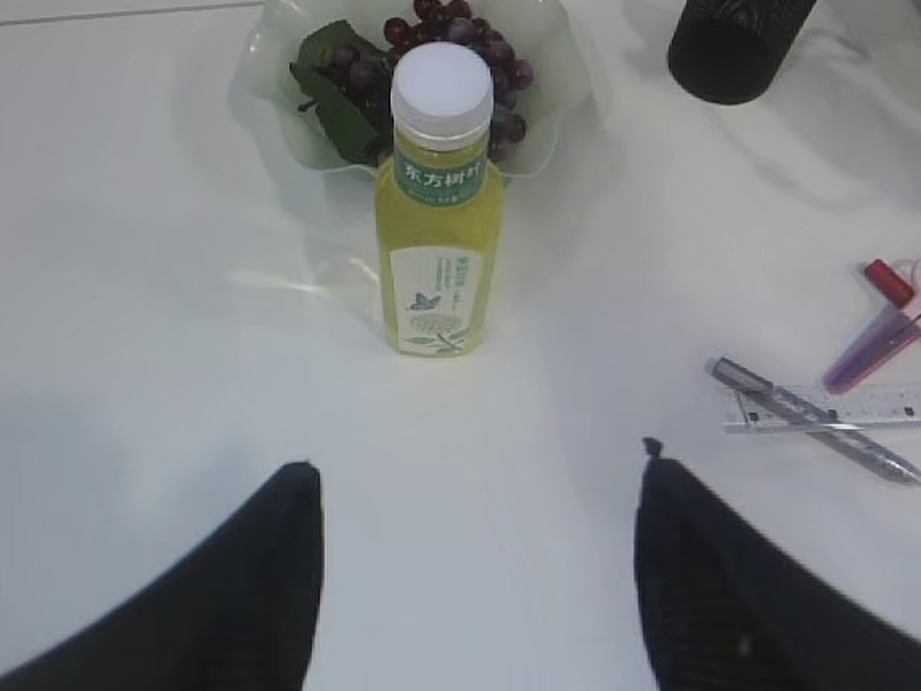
Tell me whether the jaws would still fall short of the bottle located at x=436, y=209 once pushed 20 inches along their axis.
A) No
B) Yes
Answer: A)
Which way is the bottle located at x=436, y=209 from the gripper, left or right?
A) right
B) left
Answer: B)
